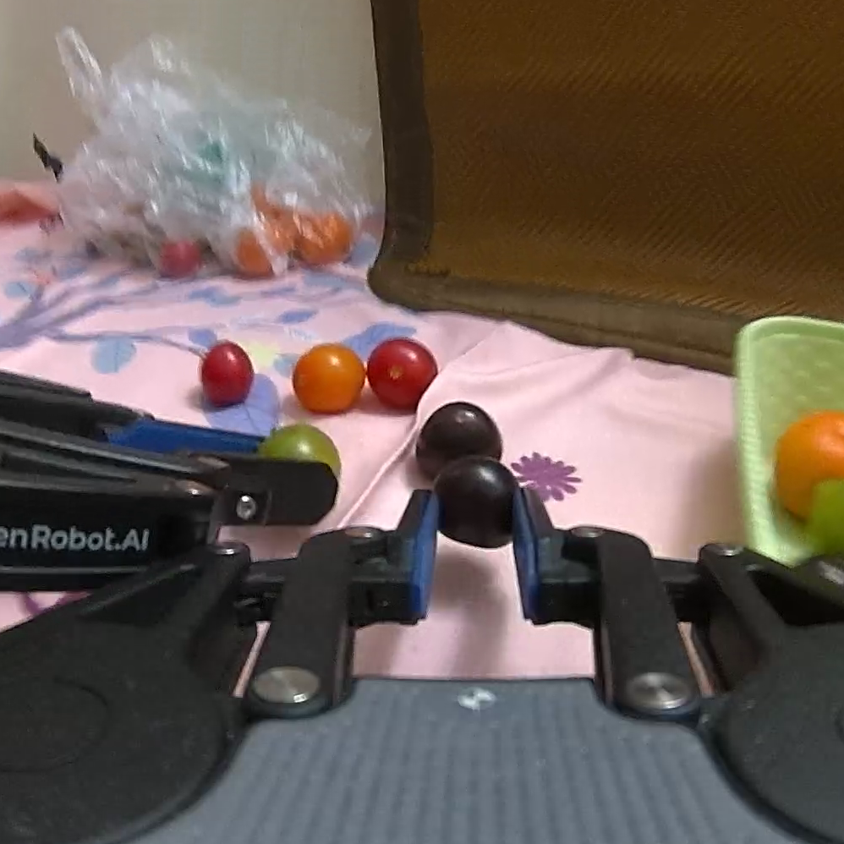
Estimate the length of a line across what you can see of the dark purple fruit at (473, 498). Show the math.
Real span ~ 2.0 cm
Opposite edges: (468, 544), (479, 457)
Span in the image = sqrt((479 - 468)**2 + (544 - 457)**2) = 88 px
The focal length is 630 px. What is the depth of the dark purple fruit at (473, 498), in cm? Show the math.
Depth = focal length * real span / span in the image = 630 * 2.0 / 88 = 14.3 cm
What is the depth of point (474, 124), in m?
0.38
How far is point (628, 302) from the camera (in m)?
0.34
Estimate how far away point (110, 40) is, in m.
0.47
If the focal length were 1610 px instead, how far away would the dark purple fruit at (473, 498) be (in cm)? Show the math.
Depth = focal length * real span / span in the image = 1610 * 2.0 / 88 = 36.6 cm
